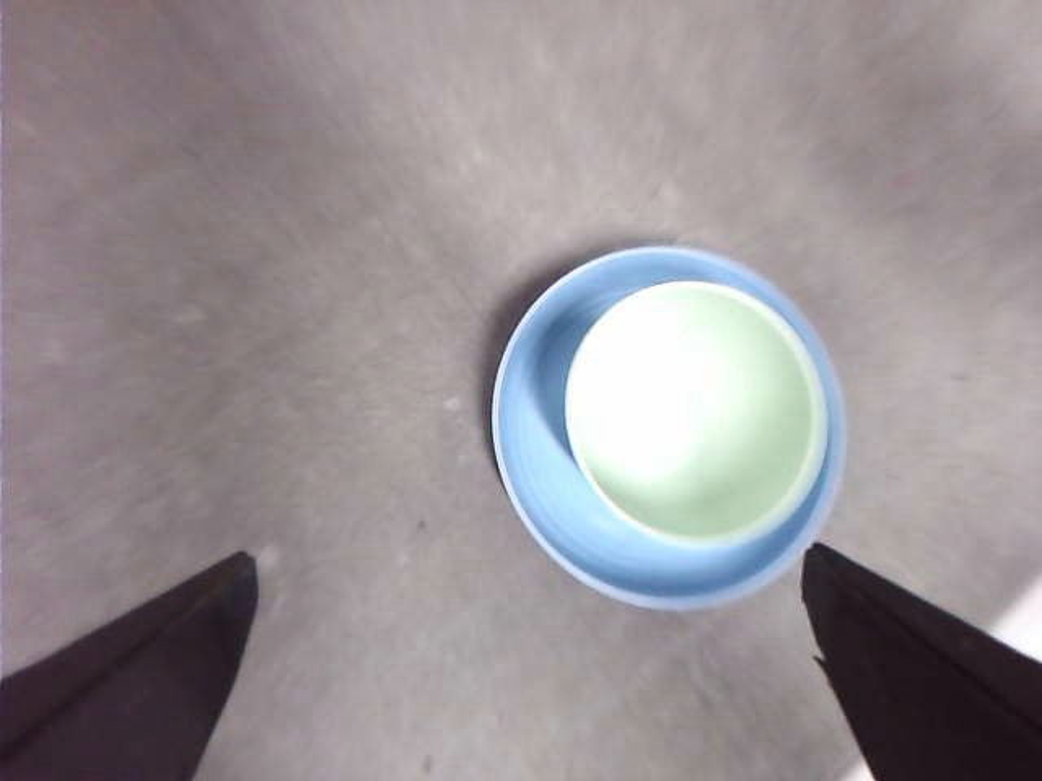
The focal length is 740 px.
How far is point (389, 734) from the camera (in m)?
0.384
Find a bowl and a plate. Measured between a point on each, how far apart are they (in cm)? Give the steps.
Bowl: pixel (699, 412), depth: about 43.6 cm
Plate: pixel (538, 423), depth: about 41.8 cm
Difference in the image plane: about 9.5 cm
Depth difference = 43.6 - 41.8 = 1.8 cm
Distance = sqrt(difference in the image plane^2 + depth difference^2) = sqrt(9.5^2 + 1.8^2) = 9.7 cm
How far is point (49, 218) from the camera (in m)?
0.400
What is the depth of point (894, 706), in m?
0.095
